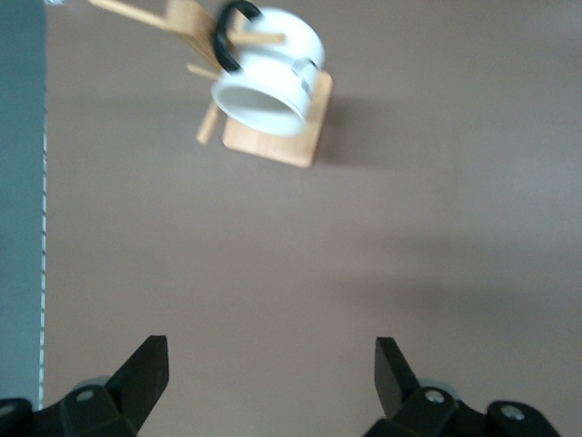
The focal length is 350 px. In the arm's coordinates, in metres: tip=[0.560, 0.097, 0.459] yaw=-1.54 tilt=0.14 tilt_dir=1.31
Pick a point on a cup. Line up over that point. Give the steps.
Cup: pixel (268, 68)
Spot straight below the gripper: (325, 244)
Error right in the image: about -0.030 m
Error up in the image: about 0.192 m
Image right, in the arm's axes = (cos(yaw), sin(yaw)) = (cos(-1.54), sin(-1.54)) = (0.031, -1.000)
Image up, in the arm's axes = (-sin(yaw), cos(yaw)) = (1.000, 0.031)
Move = error right * image right + error up * image up = -0.030 * (0.031, -1.000) + 0.192 * (1.000, 0.031) = (0.191, 0.036) m
New position = tip + move = (0.560, 0.097) + (0.191, 0.036) = (0.751, 0.133) m
Length of the move = sqrt(0.191^2 + 0.036^2) = 0.194 m
Lined up to begin with (within 0.02 m)? 0.194 >= 0.02, so no
